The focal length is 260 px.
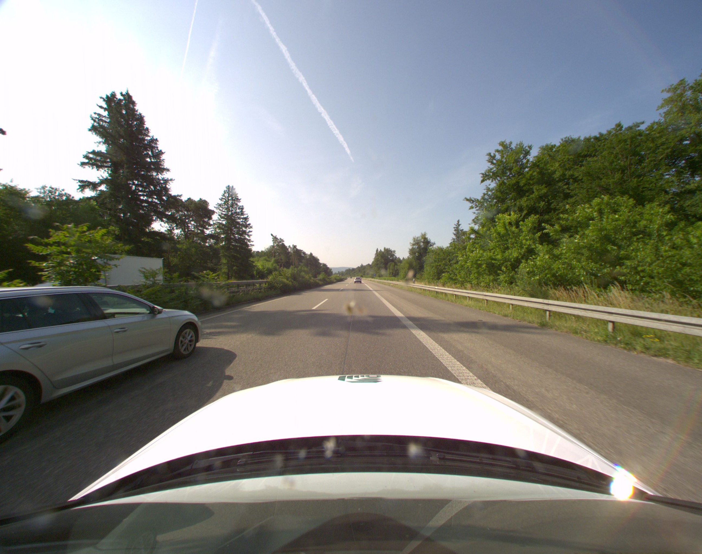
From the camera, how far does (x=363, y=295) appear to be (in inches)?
851

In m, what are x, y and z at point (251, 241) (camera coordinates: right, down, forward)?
(-29.82, -9.46, 75.19)

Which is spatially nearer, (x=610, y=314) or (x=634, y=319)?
(x=634, y=319)

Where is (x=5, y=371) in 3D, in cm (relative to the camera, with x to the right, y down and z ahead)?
(-332, 90, 249)

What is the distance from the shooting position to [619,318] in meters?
5.88

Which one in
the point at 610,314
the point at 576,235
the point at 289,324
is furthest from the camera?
the point at 576,235

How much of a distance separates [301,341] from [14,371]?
419 centimetres

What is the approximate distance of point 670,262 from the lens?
7385mm

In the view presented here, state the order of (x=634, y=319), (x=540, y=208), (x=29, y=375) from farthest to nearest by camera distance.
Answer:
1. (x=540, y=208)
2. (x=634, y=319)
3. (x=29, y=375)

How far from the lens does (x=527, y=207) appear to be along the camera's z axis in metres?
23.0

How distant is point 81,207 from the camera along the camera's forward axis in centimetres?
3083

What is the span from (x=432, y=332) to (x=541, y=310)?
4.12 meters

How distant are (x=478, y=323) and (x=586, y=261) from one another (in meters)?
5.91

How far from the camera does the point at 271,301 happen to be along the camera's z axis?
16846mm

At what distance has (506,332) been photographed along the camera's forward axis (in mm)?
6890

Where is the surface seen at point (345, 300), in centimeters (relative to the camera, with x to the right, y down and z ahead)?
(-66, 159, 1686)

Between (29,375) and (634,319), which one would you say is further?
(634,319)

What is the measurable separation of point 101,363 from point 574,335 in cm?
926

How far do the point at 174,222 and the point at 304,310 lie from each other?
41.1 metres

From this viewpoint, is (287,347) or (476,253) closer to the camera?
(287,347)

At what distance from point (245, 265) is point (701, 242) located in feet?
262

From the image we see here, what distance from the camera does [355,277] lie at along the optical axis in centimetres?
6506

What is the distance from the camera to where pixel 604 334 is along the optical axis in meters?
5.92
